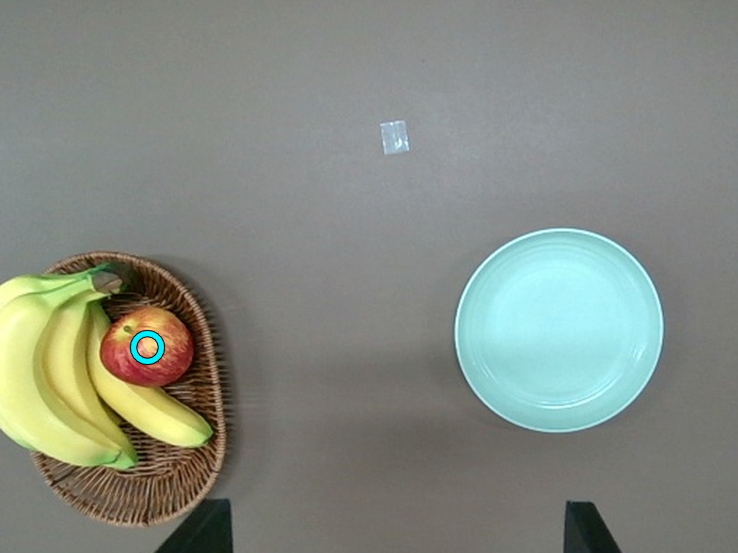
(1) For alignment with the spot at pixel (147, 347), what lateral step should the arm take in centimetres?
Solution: left 25.2
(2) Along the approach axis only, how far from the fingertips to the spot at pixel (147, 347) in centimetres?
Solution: 34.5
